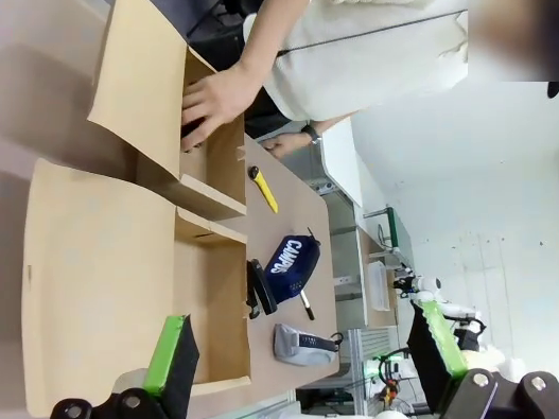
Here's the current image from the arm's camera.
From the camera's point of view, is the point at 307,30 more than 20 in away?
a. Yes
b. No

a

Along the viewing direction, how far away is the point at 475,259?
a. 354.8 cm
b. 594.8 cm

a

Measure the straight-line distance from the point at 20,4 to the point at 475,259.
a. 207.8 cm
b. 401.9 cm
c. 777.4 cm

b

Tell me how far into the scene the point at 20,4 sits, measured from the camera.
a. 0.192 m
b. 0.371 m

b

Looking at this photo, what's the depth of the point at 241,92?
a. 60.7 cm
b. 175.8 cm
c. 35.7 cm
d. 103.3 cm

a

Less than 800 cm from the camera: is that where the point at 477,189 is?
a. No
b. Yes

b

